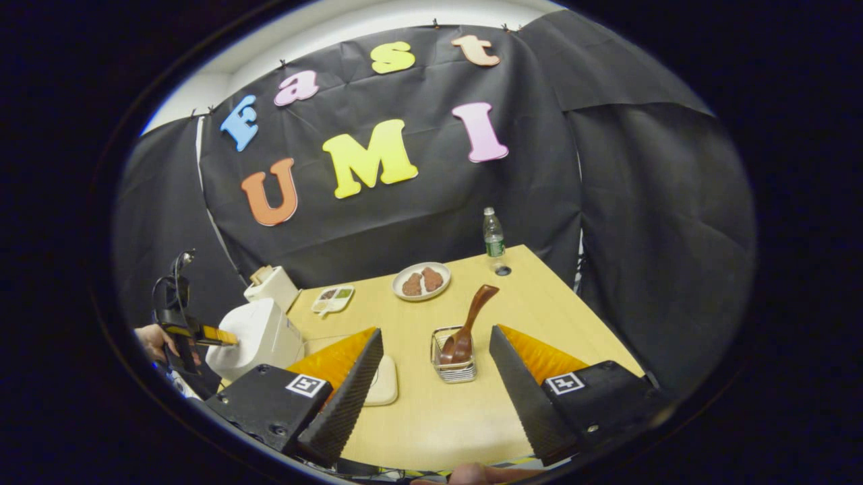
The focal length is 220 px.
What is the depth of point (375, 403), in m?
0.302
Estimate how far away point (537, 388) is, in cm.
6.2
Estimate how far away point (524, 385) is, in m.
0.072
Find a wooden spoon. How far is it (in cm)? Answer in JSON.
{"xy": [456, 351], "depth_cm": 33.7}
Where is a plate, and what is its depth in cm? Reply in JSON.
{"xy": [421, 267], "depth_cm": 79.1}
